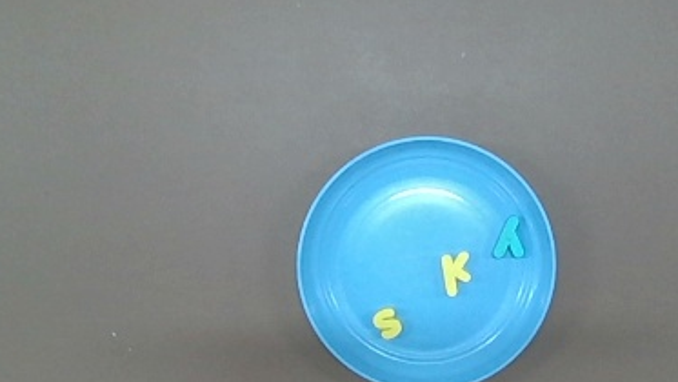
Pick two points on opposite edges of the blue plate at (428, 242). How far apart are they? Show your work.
True size ≈ 19.7 cm
Edge pixels: (297, 264), (555, 264)
Size in pixels = 555 − 297 = 258 px
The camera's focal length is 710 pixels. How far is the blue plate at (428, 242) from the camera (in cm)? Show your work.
Depth = focal length × true size / size in pixels = 710 × 19.7 / 258 = 54.2 cm
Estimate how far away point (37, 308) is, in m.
0.579
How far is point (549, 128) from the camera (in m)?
0.546
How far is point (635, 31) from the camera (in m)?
0.535
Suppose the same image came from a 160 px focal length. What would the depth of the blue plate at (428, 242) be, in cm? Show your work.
Depth = focal length × true size / size in pixels = 160 × 19.7 / 258 = 12.2 cm
